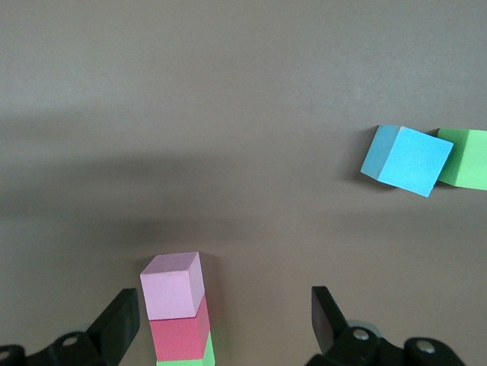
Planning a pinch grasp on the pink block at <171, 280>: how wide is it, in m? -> 0.078 metres
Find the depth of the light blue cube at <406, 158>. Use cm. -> 30.5 centimetres
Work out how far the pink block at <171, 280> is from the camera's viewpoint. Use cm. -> 34.6 centimetres
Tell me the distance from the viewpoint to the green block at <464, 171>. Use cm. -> 30.3 centimetres
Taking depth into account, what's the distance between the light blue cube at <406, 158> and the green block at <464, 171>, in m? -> 0.061 metres
